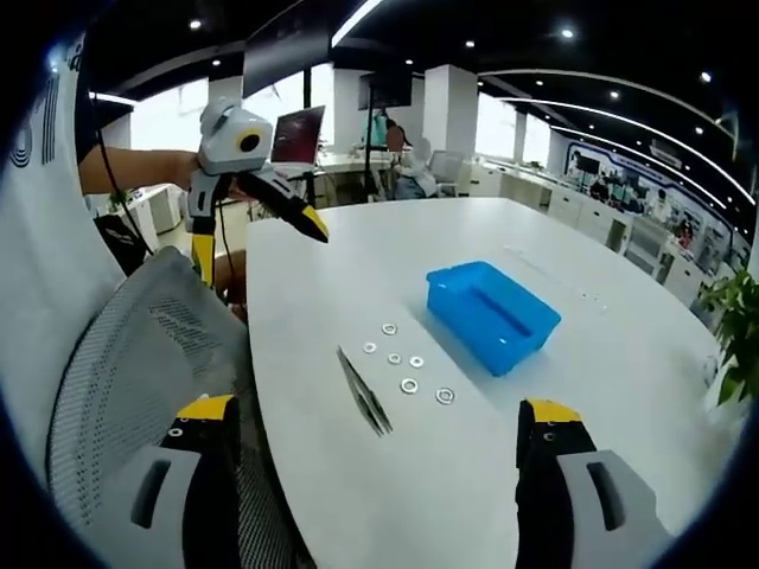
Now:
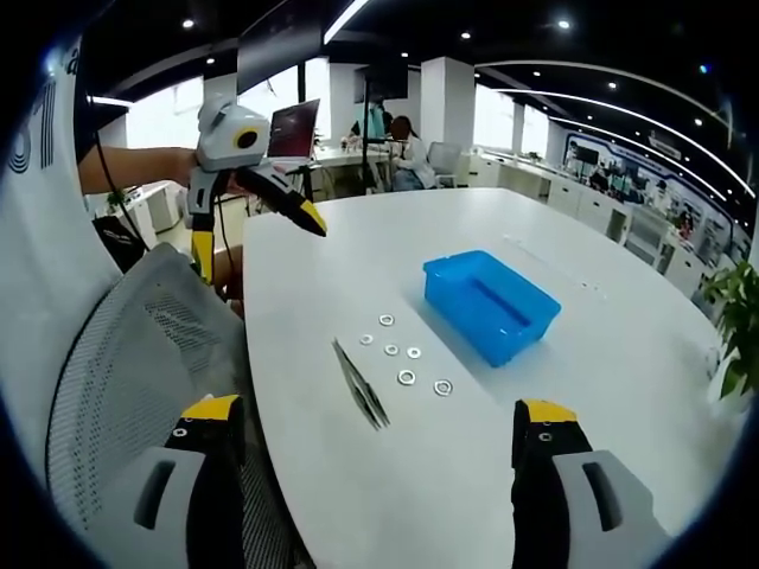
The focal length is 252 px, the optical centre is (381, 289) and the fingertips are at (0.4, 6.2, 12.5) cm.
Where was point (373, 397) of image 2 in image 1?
[377, 404]
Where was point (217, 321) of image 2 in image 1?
[218, 324]
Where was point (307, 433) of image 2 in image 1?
[311, 439]
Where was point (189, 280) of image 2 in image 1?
[190, 283]
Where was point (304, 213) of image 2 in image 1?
[306, 219]
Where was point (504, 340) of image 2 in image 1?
[505, 350]
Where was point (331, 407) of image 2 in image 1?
[334, 414]
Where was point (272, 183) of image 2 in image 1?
[273, 187]
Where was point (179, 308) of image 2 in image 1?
[183, 312]
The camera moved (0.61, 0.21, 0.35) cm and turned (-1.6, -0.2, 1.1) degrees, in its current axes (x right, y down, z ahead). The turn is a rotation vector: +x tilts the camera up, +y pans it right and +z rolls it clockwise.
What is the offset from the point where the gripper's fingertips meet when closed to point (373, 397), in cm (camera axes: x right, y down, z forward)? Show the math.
Match in image 1: (377, 404)
Lens distortion: small
Without the rotation = (377, 404) rotated by (1.6, 0.2, -1.1) degrees = (380, 396)
Parallax in x = 380 − 373 = 7 px, too small to triangulate
Depth ≈ 22.9 cm
Right of the camera ≈ -0.7 cm
Down from the camera ≈ 10.5 cm
From the fingertips = (right, down, depth) − fingertips = (-0.7, 10.5, 22.9) − (0.4, 6.2, 12.5) = (-1.1, 4.3, 10.4) cm
Between the fingers? no
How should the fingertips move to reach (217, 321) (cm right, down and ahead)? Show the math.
Match in image 1: (218, 324)
Lens distortion: too large to triangulate
Depth ≈ 27.1 cm
Right of the camera ≈ -20.9 cm
Down from the camera ≈ 4.1 cm
From the fingertips = (right, down, depth) − fingertips = (-20.9, 4.1, 27.1) − (0.4, 6.2, 12.5) = (-21.3, -2.1, 14.6) cm
Between the fingers? no
